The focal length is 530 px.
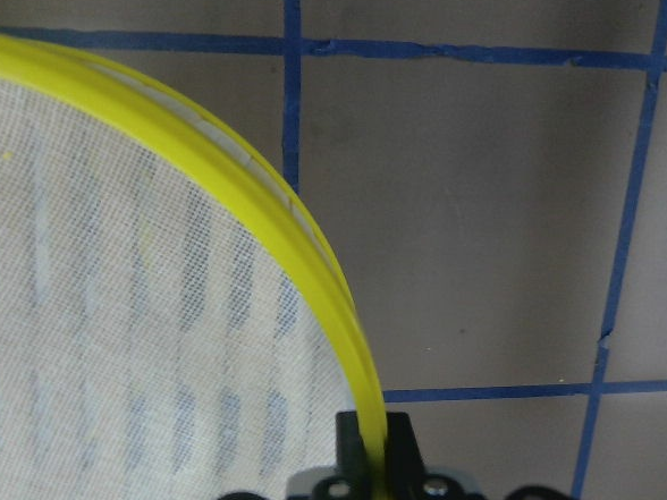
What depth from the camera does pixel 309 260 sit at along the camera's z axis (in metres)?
0.114

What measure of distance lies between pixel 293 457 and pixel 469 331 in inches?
9.55

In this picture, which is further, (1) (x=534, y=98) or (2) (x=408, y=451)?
(1) (x=534, y=98)

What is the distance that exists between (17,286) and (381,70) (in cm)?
24.1

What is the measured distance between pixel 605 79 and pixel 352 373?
0.309 m

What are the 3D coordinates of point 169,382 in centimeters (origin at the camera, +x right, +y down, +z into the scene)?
(-5.0, 4.0, 16.0)

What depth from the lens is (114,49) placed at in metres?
0.302

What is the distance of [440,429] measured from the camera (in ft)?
1.308

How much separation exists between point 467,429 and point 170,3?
0.353 m

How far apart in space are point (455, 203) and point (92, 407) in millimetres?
257

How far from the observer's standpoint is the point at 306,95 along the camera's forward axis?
32.1cm

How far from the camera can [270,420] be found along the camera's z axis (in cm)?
16.1

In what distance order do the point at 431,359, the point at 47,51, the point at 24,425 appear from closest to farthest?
the point at 47,51 → the point at 24,425 → the point at 431,359

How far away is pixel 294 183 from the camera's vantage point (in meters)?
0.334

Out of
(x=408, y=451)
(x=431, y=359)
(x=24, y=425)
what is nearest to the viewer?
(x=408, y=451)

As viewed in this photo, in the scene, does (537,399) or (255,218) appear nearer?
(255,218)

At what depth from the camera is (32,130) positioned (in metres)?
0.135

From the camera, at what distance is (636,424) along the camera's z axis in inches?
16.53

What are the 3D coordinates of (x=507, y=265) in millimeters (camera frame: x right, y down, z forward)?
(121, 11, 368)

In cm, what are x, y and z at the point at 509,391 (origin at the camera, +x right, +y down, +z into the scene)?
(13.3, 10.7, 39.7)

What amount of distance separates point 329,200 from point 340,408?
203 mm

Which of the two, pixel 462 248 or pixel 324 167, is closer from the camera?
pixel 324 167

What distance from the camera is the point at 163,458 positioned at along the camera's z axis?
165mm
